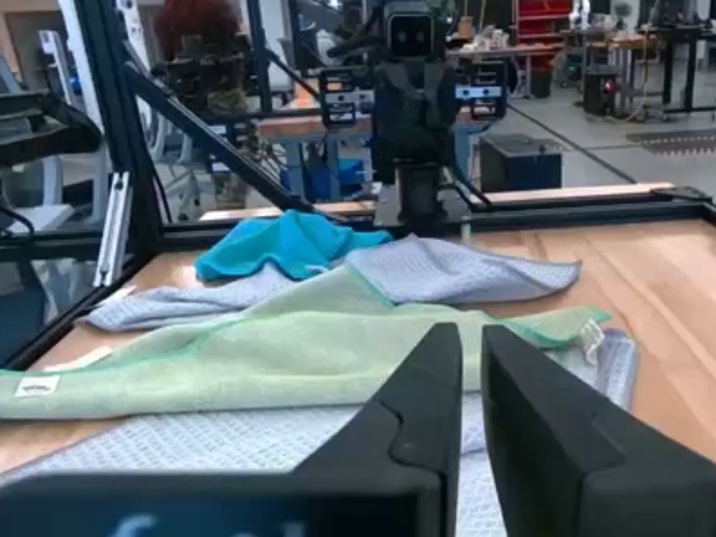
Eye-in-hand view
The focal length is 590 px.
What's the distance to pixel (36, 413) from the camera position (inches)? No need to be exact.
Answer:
18
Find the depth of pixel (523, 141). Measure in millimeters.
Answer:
2791
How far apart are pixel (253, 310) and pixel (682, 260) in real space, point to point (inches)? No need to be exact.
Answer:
17
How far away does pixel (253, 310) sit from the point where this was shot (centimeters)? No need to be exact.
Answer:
56
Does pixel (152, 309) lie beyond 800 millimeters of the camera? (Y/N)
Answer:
N.
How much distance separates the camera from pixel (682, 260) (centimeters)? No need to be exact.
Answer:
59
